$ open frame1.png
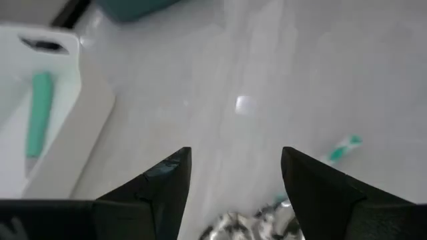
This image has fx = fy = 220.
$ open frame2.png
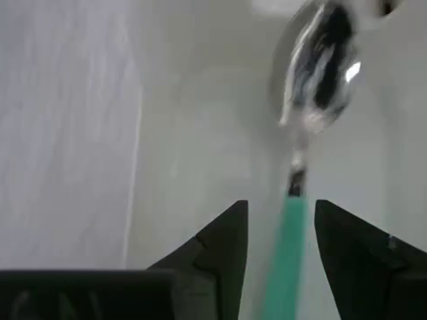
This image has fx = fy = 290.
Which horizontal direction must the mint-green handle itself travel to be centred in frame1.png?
right
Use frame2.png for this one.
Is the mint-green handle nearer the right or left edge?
right
